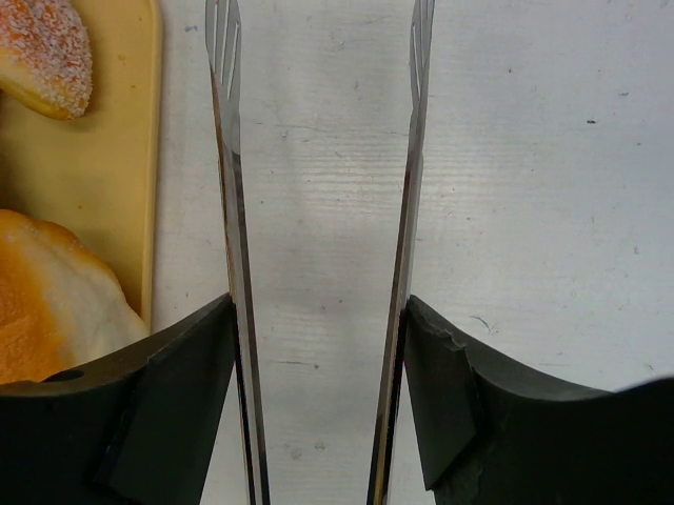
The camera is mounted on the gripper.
Less than 50 cm between the lens and the surface at column 283, row 258?
Yes.
Which object has the greater depth, the surface at column 19, row 76 or the surface at column 561, row 288?
surface at column 561, row 288
Say the depth of the surface at column 329, row 368. Answer in cm. Round it. Number only.
24
Distance, the surface at column 382, row 361 to the surface at column 329, row 368? Answer in cm. Round it. Number only.
3
